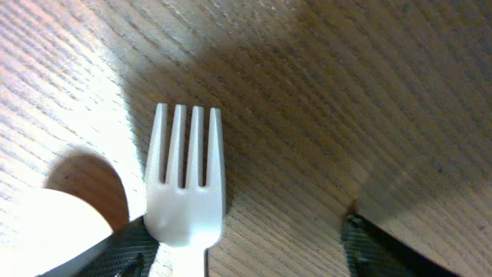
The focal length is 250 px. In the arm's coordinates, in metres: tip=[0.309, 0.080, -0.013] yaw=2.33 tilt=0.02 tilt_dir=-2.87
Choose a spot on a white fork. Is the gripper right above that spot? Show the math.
White fork: pixel (183, 216)
Where the gripper would land: (245, 225)
Gap right in the image ≈ -0.020 m
Gap up in the image ≈ 0.016 m
Image right, in the arm's axes = (cos(yaw), sin(yaw)) = (cos(2.33), sin(2.33)) = (-0.688, 0.725)
Image up, in the arm's axes = (-sin(yaw), cos(yaw)) = (-0.725, -0.688)
Move = gap right · image right + gap up · image up = -0.020 · (-0.688, 0.725) + 0.016 · (-0.725, -0.688) = (0.002, -0.026) m
Target = tip + move = (0.309, 0.080) + (0.002, -0.026) = (0.311, 0.054) m
Length of the move = √(0.002² + (-0.026)²) = 0.026 m
Lined up (within 0.02 m)? 0.026 ≥ 0.02, so no
